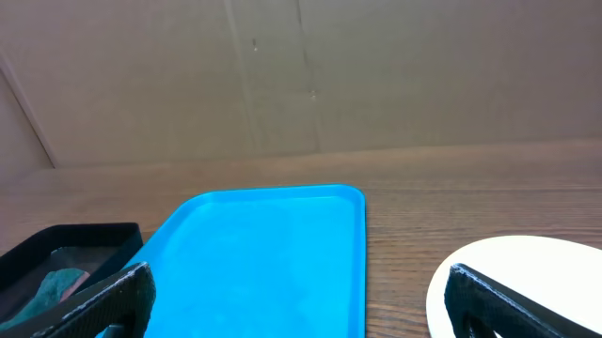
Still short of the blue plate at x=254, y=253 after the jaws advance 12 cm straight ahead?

Yes

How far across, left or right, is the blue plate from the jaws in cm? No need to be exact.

Looks like 6 cm left.

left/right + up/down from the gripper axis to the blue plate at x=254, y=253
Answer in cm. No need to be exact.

Move 6 cm left and 19 cm down.

